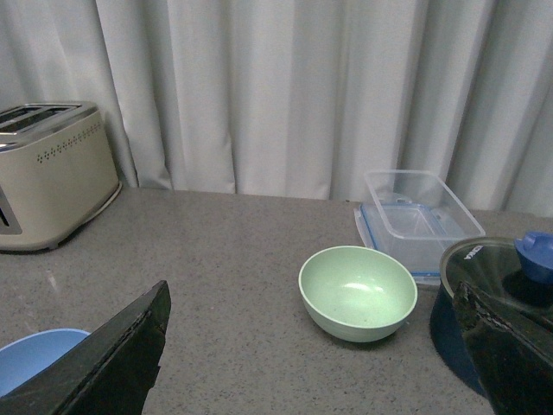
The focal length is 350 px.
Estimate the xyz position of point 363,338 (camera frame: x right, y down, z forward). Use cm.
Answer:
(9.0, 13.1, 35.6)

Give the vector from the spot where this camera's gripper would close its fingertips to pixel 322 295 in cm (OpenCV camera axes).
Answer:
(5.0, 8.3, 33.3)

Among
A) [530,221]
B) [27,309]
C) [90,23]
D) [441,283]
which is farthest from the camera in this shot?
[530,221]

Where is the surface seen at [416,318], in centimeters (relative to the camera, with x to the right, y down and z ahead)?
(17.2, 13.1, 42.0)

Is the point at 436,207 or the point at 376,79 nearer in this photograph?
the point at 376,79

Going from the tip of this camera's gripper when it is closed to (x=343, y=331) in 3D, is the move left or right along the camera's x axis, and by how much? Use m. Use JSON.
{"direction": "right", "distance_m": 0.061}

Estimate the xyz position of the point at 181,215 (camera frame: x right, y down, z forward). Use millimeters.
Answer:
(-179, 7, 643)

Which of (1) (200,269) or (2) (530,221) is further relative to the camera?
(2) (530,221)

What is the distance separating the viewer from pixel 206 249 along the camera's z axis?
54.9 centimetres

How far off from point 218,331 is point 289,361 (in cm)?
9.3

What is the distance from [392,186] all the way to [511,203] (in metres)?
0.235

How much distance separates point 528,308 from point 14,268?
0.670 m

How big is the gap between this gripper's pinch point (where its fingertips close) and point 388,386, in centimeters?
30.7

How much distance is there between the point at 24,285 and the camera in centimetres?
48.7

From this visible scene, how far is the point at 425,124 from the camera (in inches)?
23.73

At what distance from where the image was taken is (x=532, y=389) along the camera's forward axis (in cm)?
7.1

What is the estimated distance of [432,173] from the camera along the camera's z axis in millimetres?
615

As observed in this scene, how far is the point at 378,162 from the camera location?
625 millimetres

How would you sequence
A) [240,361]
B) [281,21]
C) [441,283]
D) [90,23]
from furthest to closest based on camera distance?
1. [90,23]
2. [281,21]
3. [240,361]
4. [441,283]

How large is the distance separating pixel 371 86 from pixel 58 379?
58.8 cm

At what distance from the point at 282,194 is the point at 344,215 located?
0.437ft

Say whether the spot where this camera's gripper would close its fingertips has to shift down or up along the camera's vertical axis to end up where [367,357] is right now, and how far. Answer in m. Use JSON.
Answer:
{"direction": "down", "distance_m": 0.137}

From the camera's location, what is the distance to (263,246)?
55.1cm

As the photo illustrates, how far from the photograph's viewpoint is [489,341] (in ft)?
0.269

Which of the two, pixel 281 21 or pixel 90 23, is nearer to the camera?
pixel 281 21

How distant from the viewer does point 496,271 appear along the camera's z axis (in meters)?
0.362
